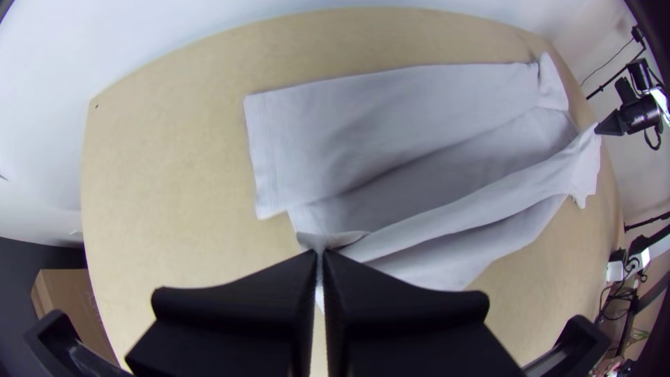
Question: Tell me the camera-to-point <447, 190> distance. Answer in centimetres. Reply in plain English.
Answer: The range from the camera to point <447, 190> is 22.9 centimetres.

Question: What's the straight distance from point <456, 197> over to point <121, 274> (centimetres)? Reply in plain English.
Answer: Taking depth into account, point <456, 197> and point <121, 274> are 37.2 centimetres apart.

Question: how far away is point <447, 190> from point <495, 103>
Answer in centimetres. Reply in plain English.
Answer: From point <495, 103> to point <447, 190> it is 18.9 centimetres.

